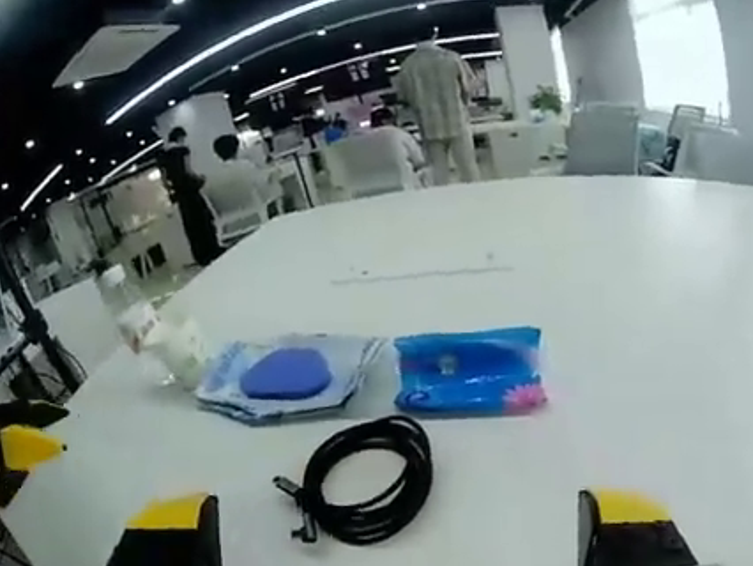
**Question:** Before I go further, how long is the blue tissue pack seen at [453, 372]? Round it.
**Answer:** 5 inches

